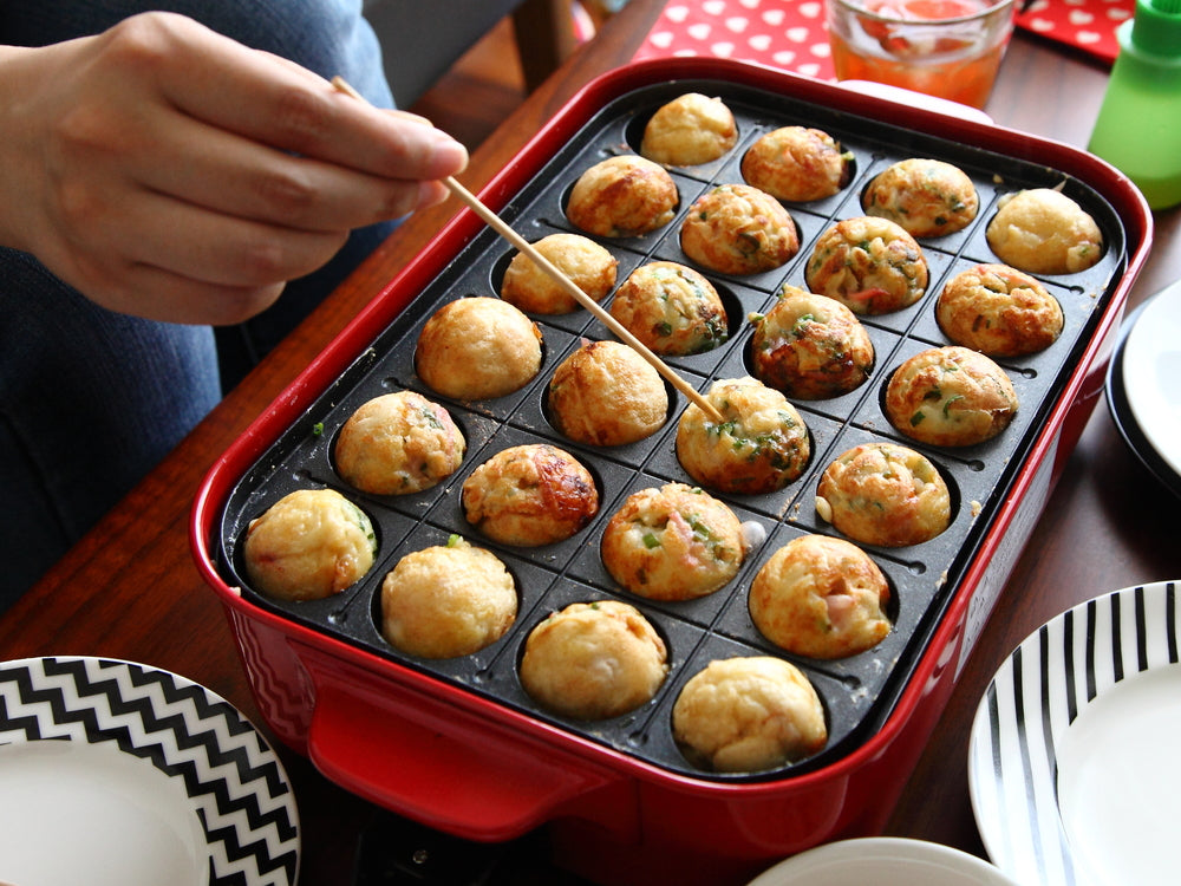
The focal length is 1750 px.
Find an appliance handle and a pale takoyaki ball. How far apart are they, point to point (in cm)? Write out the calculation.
Appliance handle: pixel (438, 755), depth ≈ 48.5 cm
Pale takoyaki ball: pixel (748, 716), depth ≈ 48.0 cm
Difference in the image plane ≈ 8.6 cm
Depth difference = 48.5 − 48.0 = 0.5 cm
Distance = √(difference in the image plane² + depth difference²) = √(8.6² + 0.5²) = 8.6 cm
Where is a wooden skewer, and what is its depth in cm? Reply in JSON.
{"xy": [566, 282], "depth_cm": 51.8}
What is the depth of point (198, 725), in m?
0.54
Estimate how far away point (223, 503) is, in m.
0.54
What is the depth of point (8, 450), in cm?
70.0
